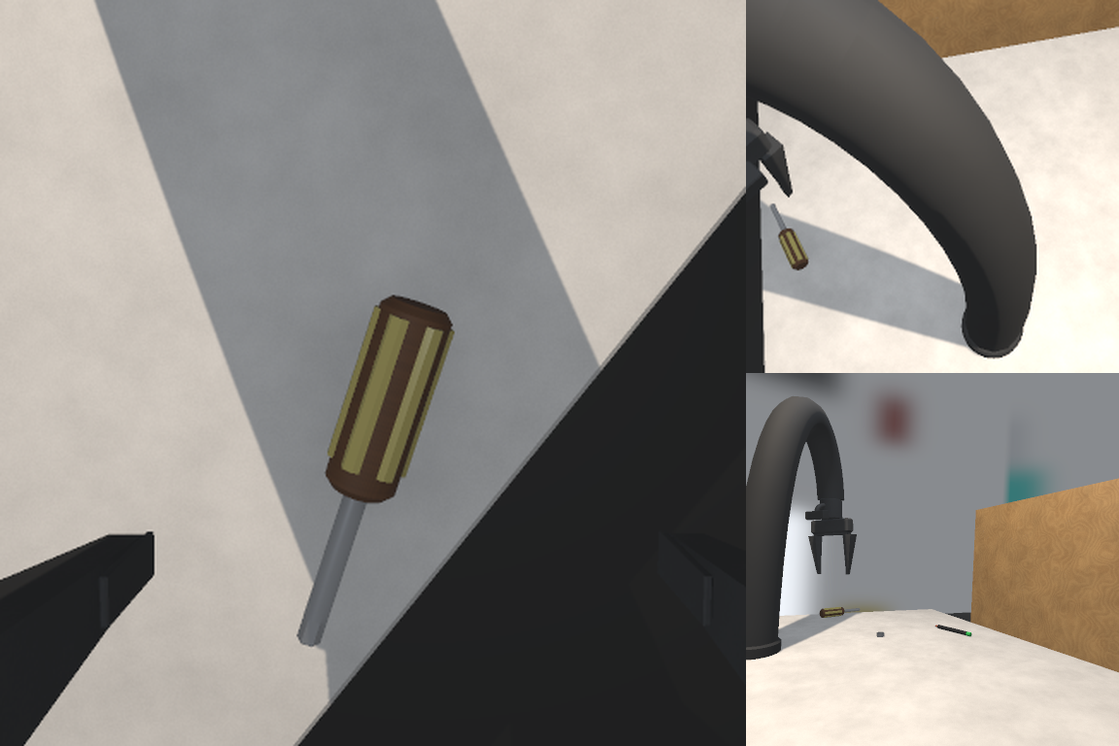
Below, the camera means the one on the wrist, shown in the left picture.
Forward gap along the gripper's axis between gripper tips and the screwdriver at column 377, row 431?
4 in

